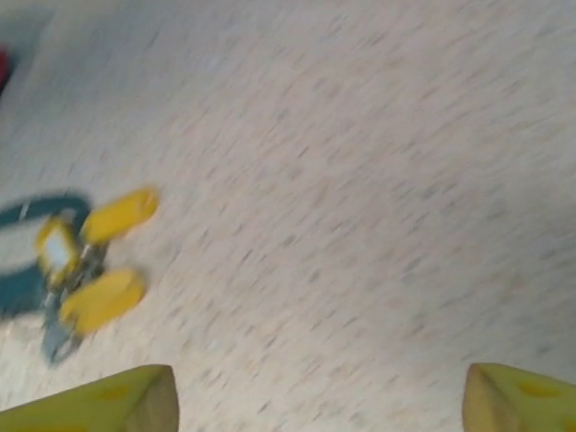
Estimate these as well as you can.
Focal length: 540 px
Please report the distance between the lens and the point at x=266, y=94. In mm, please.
305 mm
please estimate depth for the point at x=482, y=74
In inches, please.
9.8 in
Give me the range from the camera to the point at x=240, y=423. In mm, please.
240 mm
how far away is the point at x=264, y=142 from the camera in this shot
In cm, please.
29.3 cm
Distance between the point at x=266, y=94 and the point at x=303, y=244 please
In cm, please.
9.7 cm
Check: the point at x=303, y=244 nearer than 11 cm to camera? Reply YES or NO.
NO
